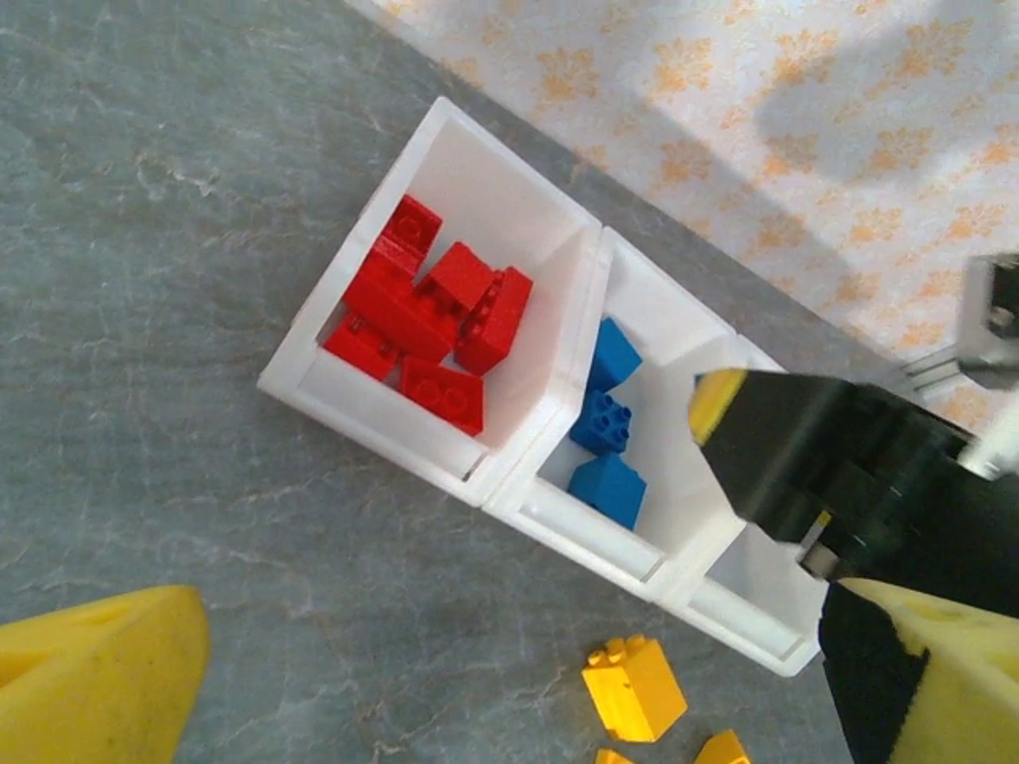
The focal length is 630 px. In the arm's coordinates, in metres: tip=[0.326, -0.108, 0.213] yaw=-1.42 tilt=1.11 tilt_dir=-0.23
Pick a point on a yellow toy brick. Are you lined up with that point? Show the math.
Yellow toy brick: pixel (639, 699)
Spot straight below the gripper: (195, 692)
Error right in the picture ≈ 0.201 m
Error up in the picture ≈ 0.004 m
Picture right, in the arm's axes = (cos(yaw), sin(yaw)) = (cos(-1.42), sin(-1.42)) = (0.150, -0.989)
Picture up, in the arm's axes = (-sin(yaw), cos(yaw)) = (0.989, 0.150)
Move = error right × picture right + error up × picture up = 0.201 × (0.150, -0.989) + 0.004 × (0.989, 0.150) = (0.034, -0.198) m
Target = tip + move = (0.326, -0.108) + (0.034, -0.198) = (0.360, -0.306) m
Distance to move = √(0.034² + (-0.198)²) = 0.201 m
Lined up (within 0.02 m)? 0.201 ≥ 0.02, so no
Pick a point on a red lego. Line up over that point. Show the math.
Red lego: pixel (451, 393)
Spot straight below the gripper: (195, 692)
Error right in the picture ≈ 0.088 m
Error up in the picture ≈ 0.145 m
Picture right, in the arm's axes = (cos(yaw), sin(yaw)) = (cos(-1.42), sin(-1.42)) = (0.150, -0.989)
Picture up, in the arm's axes = (-sin(yaw), cos(yaw)) = (0.989, 0.150)
Move = error right × picture right + error up × picture up = 0.088 × (0.150, -0.989) + 0.145 × (0.989, 0.150) = (0.157, -0.065) m
Target = tip + move = (0.326, -0.108) + (0.157, -0.065) = (0.483, -0.173) m
Distance to move = √(0.157² + (-0.065)²) = 0.170 m
Lined up already (within 0.02 m)? 0.170 ≥ 0.02, so no
